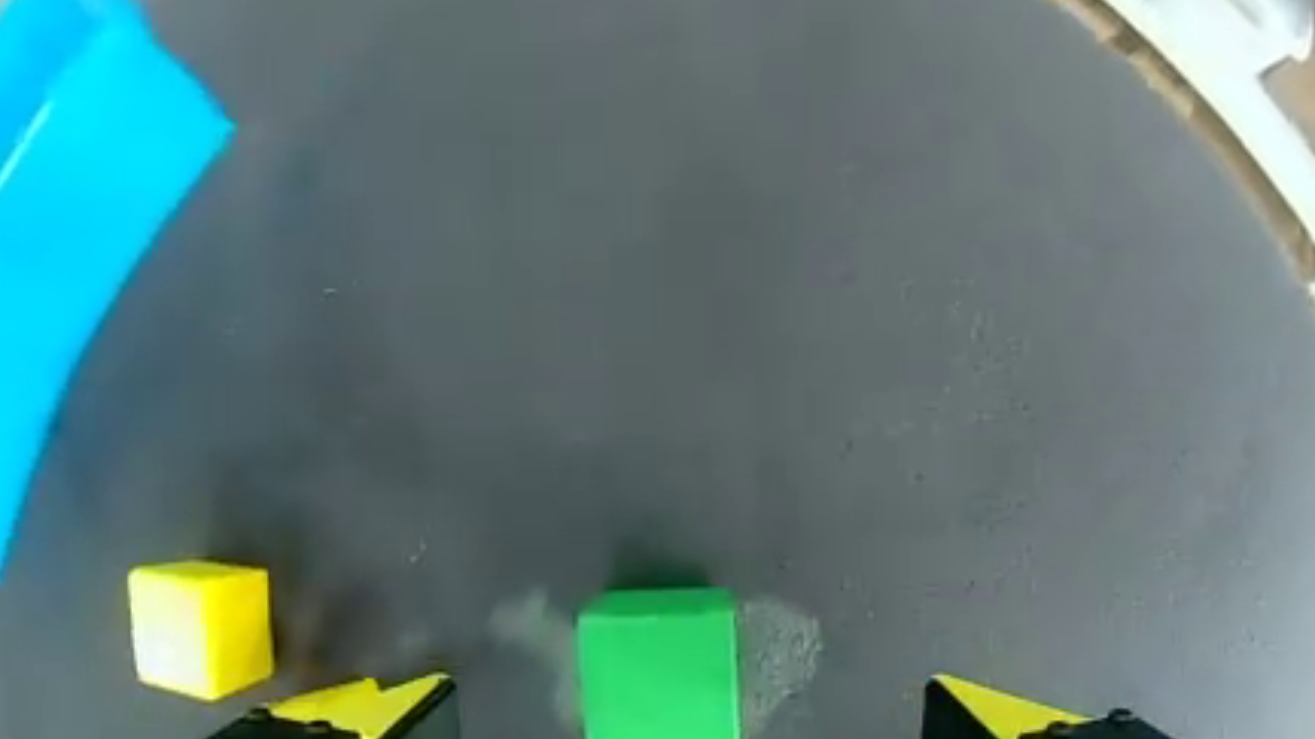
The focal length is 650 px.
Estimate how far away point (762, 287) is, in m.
0.144
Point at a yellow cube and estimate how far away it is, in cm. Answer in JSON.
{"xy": [202, 643], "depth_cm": 11.3}
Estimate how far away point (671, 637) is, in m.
0.114
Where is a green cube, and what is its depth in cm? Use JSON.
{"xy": [655, 649], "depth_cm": 11.4}
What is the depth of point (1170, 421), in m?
0.144
